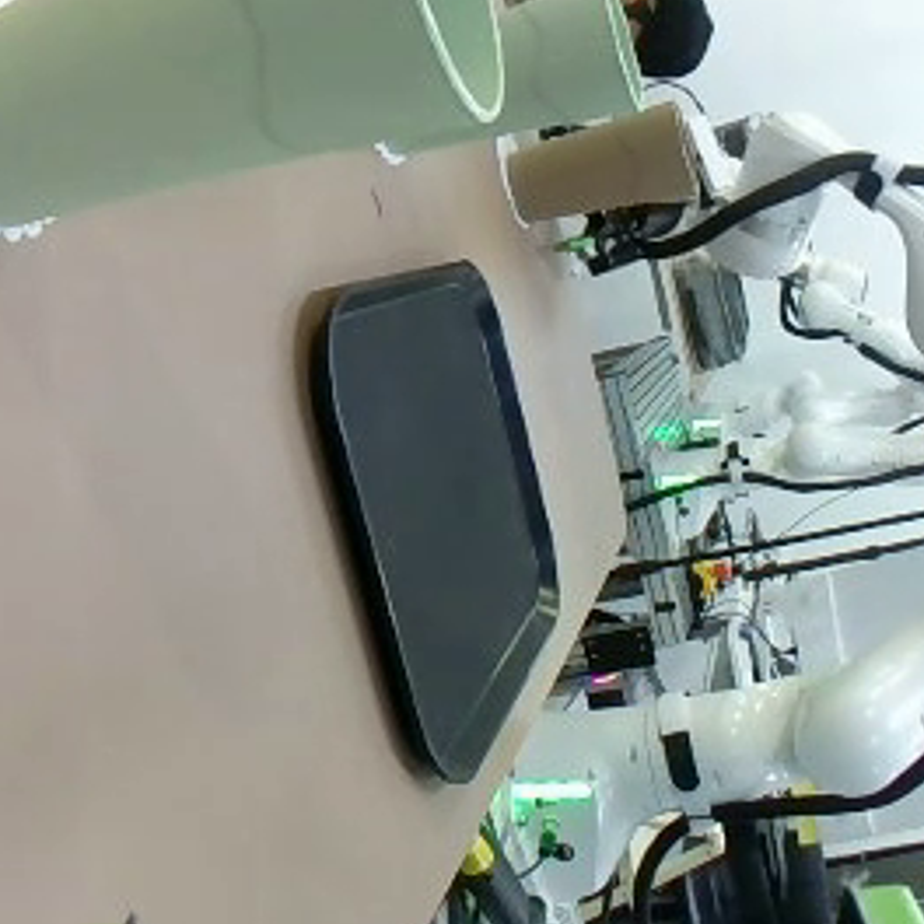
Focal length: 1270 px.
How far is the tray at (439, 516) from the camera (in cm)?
76.4
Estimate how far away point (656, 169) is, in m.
1.19
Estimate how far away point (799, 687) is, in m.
1.13
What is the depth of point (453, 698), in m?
0.70
